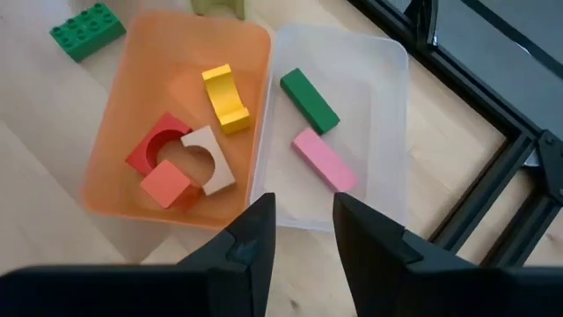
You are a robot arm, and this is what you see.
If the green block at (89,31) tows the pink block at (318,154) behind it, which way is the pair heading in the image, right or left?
left
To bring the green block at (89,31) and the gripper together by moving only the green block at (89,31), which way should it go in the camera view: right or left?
right
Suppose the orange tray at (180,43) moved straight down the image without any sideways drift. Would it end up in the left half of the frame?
yes
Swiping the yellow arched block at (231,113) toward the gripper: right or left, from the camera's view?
right
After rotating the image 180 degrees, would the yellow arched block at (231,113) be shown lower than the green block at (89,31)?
no
